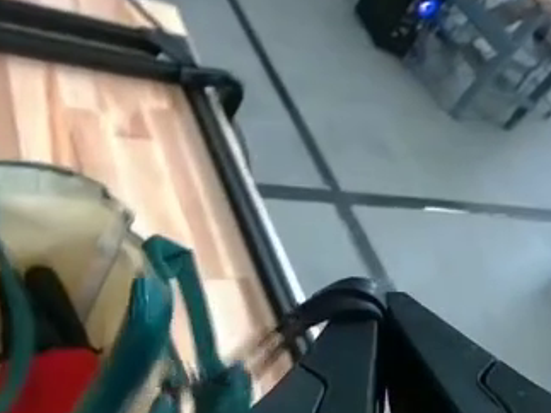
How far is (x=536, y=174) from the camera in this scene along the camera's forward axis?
3.204 m

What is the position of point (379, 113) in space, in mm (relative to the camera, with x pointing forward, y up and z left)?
(2816, 475, -539)

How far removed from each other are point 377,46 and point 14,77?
119.78 inches

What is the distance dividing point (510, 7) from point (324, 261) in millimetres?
2031

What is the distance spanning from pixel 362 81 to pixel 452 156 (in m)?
0.627

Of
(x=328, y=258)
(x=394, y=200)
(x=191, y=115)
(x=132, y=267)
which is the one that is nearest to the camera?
(x=132, y=267)

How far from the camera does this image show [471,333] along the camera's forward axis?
6.498ft

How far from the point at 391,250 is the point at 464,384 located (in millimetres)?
2098

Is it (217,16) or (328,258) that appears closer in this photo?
(328,258)

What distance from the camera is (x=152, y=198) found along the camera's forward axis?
53.7 cm

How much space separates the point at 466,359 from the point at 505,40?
3.227 m

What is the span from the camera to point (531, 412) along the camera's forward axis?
59 millimetres

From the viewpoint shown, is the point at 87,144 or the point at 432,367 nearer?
the point at 432,367

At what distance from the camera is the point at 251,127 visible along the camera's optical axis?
2259 mm

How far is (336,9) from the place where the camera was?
135.88 inches

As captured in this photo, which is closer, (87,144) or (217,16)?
(87,144)

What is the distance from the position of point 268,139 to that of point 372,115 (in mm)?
744

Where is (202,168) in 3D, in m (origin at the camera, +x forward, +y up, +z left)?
(0.598, 0.040, 0.075)

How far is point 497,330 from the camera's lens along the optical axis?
2.060 metres

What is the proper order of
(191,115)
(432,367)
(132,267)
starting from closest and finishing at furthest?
(432,367)
(132,267)
(191,115)

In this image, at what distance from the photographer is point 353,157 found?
2431 millimetres

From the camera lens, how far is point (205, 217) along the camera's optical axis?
551mm

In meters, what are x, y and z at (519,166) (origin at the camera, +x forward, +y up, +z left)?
(3.163, 0.241, -1.453)
